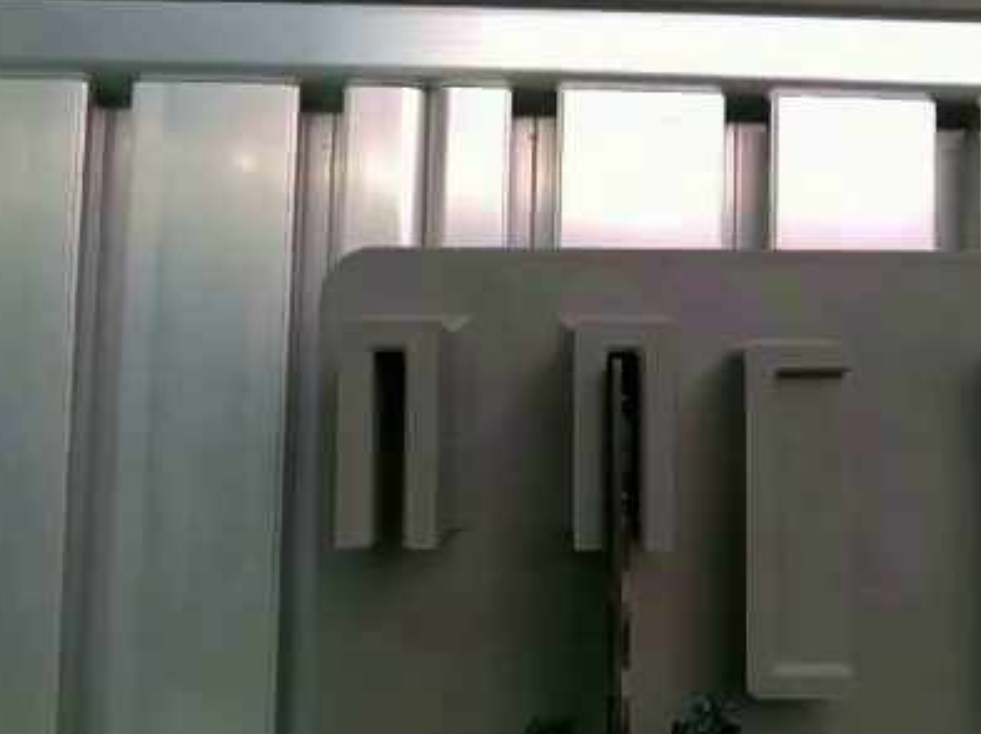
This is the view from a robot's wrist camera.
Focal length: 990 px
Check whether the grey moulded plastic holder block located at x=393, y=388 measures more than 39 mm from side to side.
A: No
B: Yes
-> A
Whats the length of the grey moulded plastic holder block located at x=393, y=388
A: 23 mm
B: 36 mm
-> B
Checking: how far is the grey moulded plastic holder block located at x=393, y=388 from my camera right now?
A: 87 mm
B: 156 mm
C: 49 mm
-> B
